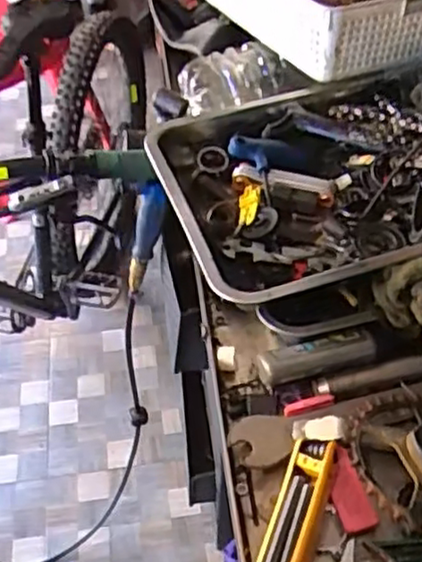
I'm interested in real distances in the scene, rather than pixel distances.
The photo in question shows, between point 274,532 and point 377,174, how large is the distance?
368mm

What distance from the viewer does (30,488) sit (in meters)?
1.45

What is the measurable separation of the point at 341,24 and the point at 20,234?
136.9 centimetres

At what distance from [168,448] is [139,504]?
5.36 inches

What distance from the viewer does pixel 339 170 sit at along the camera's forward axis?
74.5cm

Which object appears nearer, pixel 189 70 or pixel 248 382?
pixel 248 382

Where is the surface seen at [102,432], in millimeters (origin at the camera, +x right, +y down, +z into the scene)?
(-243, 341, 1544)

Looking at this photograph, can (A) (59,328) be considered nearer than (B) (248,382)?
No

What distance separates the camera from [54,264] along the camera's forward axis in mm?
1493

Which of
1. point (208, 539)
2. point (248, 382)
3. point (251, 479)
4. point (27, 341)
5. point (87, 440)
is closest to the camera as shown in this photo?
point (251, 479)

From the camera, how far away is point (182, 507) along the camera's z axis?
1.41 metres

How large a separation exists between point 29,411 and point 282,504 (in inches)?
45.69

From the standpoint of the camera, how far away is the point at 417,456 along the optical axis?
0.52 metres

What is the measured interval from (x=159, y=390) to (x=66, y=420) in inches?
8.80

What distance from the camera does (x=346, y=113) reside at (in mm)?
751

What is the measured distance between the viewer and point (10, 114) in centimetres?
217.8

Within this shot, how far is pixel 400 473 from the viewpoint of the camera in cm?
56.9

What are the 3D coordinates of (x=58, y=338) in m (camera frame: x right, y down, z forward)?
(-0.370, 0.140, 1.689)

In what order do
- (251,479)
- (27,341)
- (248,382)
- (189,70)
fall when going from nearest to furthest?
(251,479) → (248,382) → (189,70) → (27,341)

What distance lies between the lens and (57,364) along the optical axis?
5.441 feet

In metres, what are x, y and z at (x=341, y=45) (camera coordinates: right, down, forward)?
(0.134, -0.242, 0.742)

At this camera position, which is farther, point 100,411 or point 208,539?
point 100,411

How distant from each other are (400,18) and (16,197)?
1.448 feet
